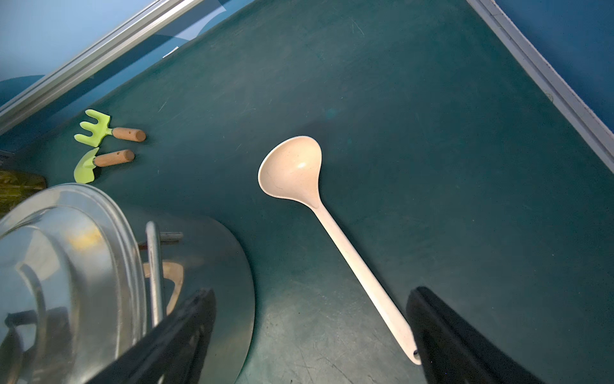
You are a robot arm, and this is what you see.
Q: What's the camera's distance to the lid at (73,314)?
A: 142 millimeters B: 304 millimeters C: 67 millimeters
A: A
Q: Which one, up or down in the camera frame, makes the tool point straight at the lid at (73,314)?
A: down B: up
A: A
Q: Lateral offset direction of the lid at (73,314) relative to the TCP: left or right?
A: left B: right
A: A
